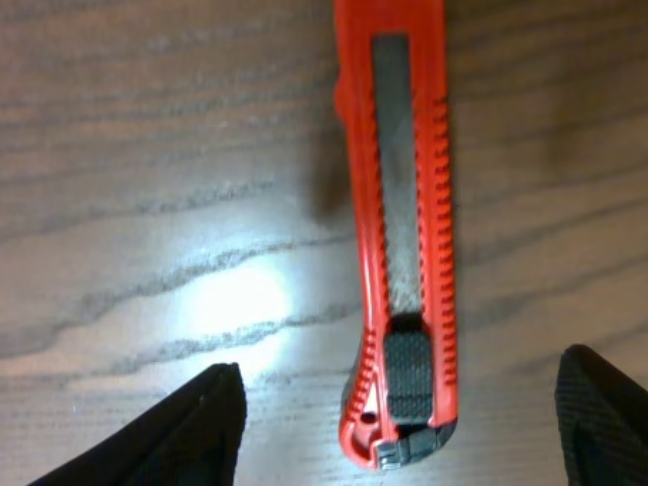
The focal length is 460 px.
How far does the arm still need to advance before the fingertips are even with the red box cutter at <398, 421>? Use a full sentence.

Moving straight along its axis, the tool tip reaches the level of the red box cutter at <398, 421> after 3.1cm.

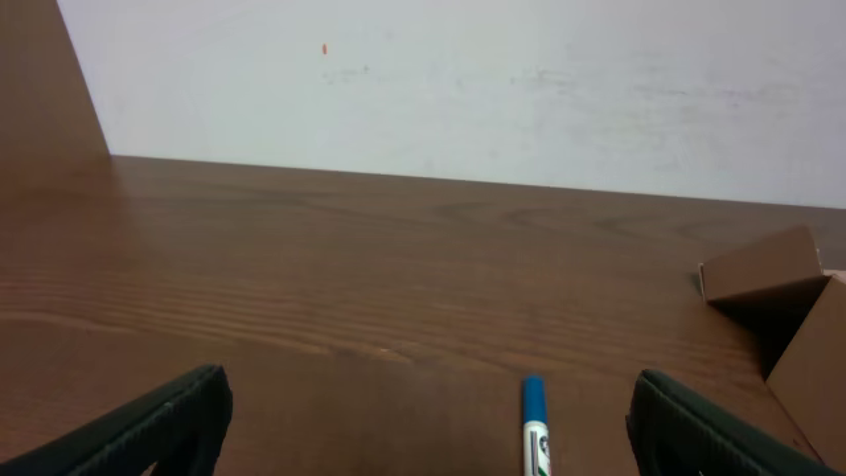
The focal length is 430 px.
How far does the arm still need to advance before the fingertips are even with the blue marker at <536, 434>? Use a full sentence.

Moving straight along its axis, the tool tip reaches the level of the blue marker at <536, 434> after 10.9cm.

